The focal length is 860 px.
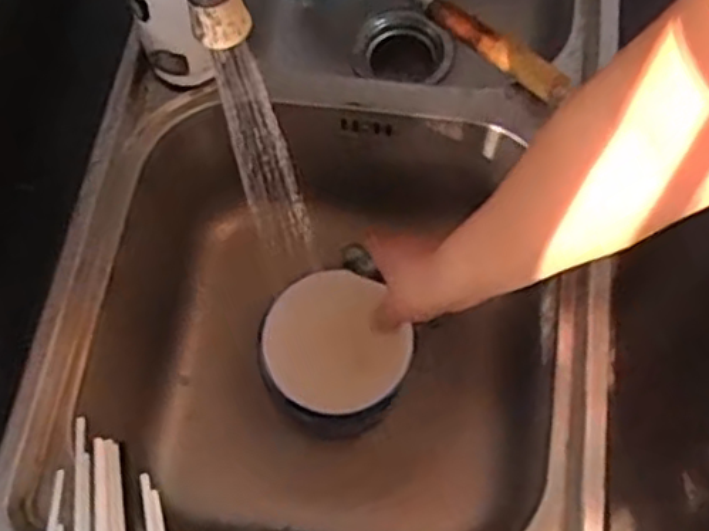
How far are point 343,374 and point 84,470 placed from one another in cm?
24.8

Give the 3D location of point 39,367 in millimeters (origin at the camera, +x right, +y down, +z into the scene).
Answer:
(-221, 71, 595)

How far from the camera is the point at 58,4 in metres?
0.706

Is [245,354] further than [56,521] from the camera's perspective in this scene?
Yes

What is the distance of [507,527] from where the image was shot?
2.334 ft

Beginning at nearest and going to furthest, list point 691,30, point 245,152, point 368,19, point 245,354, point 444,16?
point 691,30 → point 245,152 → point 444,16 → point 245,354 → point 368,19

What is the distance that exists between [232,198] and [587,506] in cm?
42.7

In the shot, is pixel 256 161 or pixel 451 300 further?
pixel 451 300

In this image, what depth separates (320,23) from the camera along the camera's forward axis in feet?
3.051

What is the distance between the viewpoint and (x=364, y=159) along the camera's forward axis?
771 mm

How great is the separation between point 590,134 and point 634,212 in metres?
0.051

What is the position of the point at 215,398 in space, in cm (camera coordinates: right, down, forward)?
(-12.9, 12.3, 79.1)

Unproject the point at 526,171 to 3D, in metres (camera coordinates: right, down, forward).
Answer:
(0.106, -0.059, 0.532)

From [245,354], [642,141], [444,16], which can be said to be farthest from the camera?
[245,354]

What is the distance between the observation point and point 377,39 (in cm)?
90.8

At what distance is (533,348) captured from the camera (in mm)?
766

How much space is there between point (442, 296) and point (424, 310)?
1.03 inches

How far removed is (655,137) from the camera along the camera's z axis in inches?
17.03

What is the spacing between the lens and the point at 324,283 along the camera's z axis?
720 millimetres

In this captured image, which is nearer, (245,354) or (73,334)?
(73,334)

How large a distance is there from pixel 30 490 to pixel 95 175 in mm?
234

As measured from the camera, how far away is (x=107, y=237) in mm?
649

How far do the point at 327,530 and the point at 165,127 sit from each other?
0.360m
